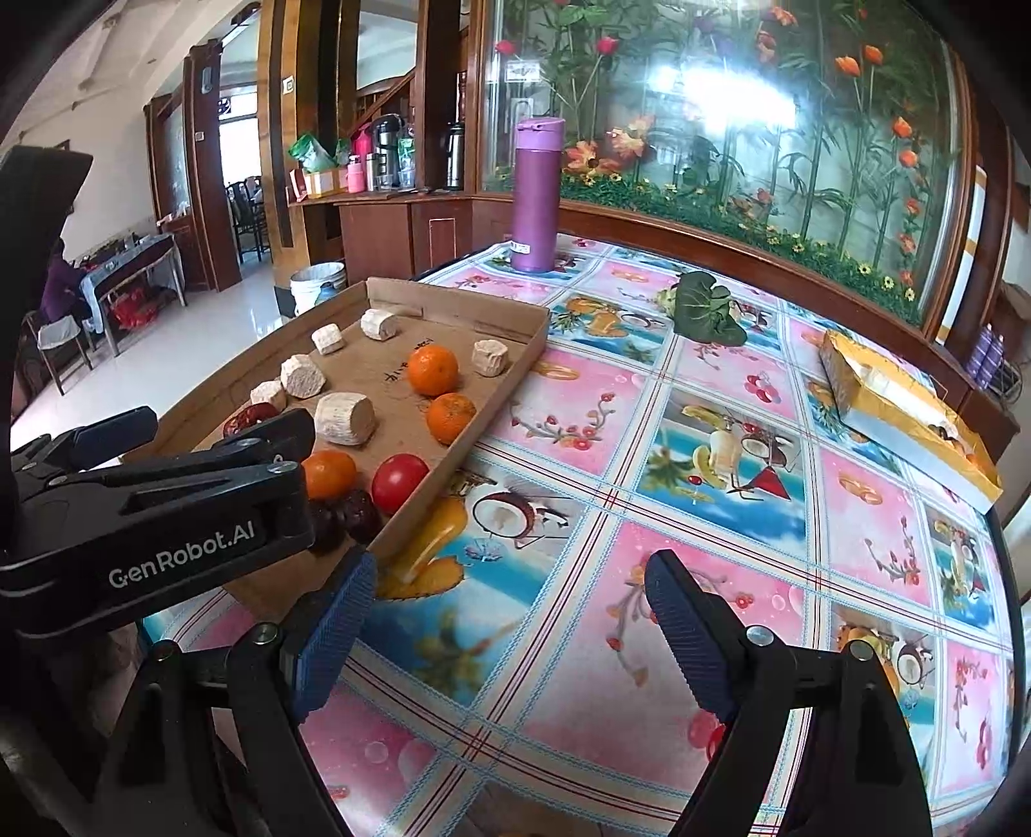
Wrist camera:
How far back from the lens is the patterned tablecloth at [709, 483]?
A: 231mm B: 136mm
A: 231mm

How far back from the lens is the red tomato?
A: 513mm B: 187mm C: 309mm D: 113mm
B: 187mm

How far back from the lens is the purple flask?
A: 434mm B: 234mm C: 802mm
A: 434mm

How far back from the lens is the shallow cardboard tray?
A: 362mm B: 521mm C: 252mm
C: 252mm

How far back from the lens is the green leafy vegetable?
A: 222mm B: 375mm C: 131mm
B: 375mm

What is the true length of the red tomato, not its size in pixels?
A: 12mm B: 33mm C: 20mm D: 53mm
B: 33mm

